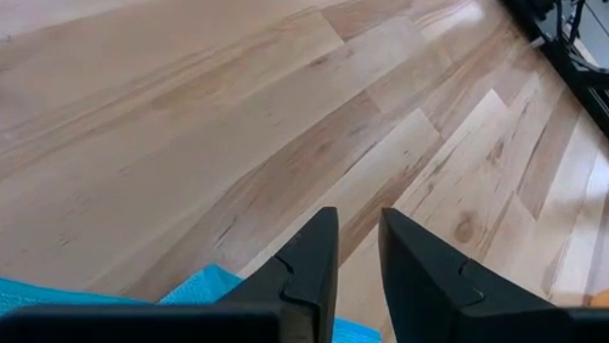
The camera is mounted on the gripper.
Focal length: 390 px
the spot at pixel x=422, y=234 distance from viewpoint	8.7 centimeters
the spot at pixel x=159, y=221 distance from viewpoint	22.5 centimeters
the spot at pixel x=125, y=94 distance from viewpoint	24.4 centimeters
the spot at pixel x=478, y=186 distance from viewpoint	38.2 centimeters
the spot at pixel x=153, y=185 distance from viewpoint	23.1 centimeters
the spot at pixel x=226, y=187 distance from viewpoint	25.3 centimeters
